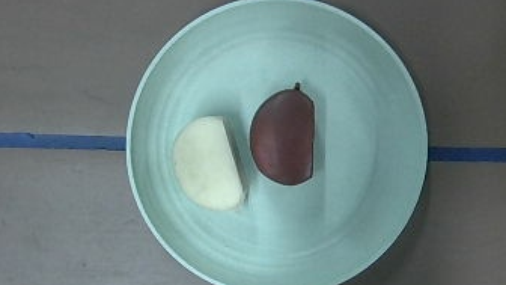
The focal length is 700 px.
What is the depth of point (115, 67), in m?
0.485
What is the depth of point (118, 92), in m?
0.486
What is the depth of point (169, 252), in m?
0.495
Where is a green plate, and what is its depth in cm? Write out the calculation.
Position in the image: (297, 240)
Edges: (127, 147), (426, 147)
Apparent size = 426 - 127 = 299 px
Physical size ≈ 20.0 cm
Distance = focal length · physical size / apparent size = 700 · 20.0 / 299 = 46.8 cm
